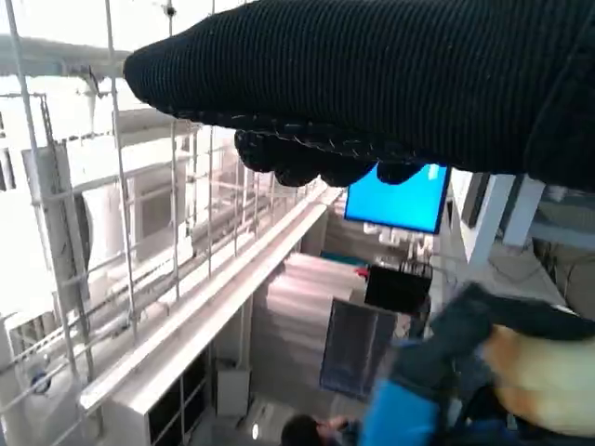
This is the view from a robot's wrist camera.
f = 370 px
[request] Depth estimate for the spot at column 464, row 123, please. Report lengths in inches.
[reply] 2 inches.
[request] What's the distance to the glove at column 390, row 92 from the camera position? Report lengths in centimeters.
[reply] 6 centimeters.
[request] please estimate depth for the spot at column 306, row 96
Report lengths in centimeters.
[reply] 6 centimeters.
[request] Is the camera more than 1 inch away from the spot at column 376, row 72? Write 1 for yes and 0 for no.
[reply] 1
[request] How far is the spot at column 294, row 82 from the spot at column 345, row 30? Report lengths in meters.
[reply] 0.01 meters.
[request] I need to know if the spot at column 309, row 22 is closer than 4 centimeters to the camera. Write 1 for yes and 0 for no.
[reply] 0
